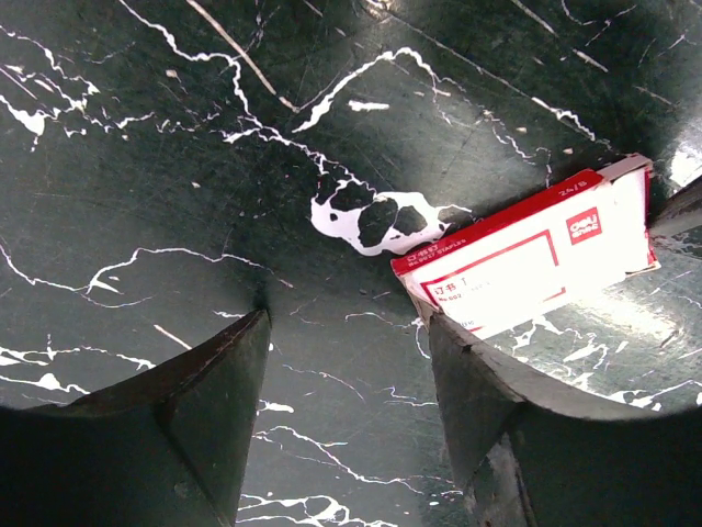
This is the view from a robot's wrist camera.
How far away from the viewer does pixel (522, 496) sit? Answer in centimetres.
7.1 cm
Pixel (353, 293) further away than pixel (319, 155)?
yes
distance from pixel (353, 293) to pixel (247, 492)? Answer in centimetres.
12.2 cm
